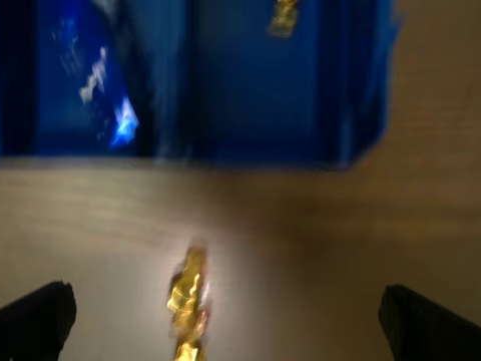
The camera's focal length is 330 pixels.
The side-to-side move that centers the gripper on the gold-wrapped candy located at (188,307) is 3.1 centimeters left.
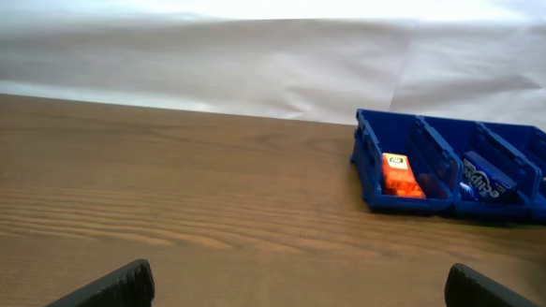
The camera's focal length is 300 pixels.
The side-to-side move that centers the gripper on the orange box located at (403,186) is 12.4 centimeters right.
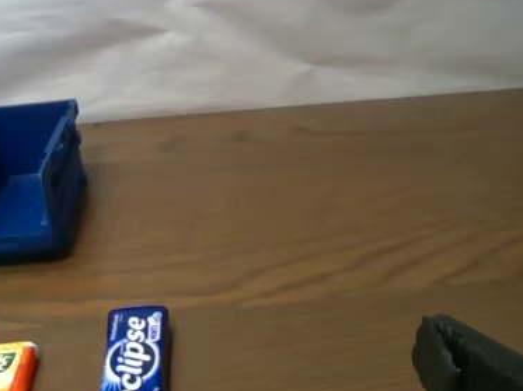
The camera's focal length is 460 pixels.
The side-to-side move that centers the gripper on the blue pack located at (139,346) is 4.0 centimeters left.
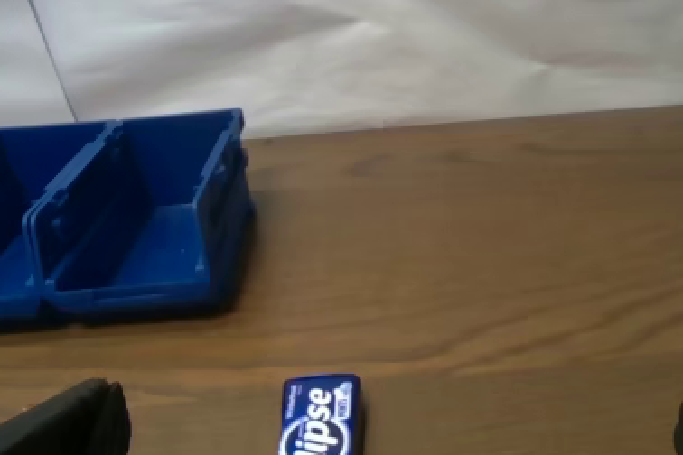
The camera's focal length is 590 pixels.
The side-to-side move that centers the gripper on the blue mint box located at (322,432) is 4.0 centimeters left.
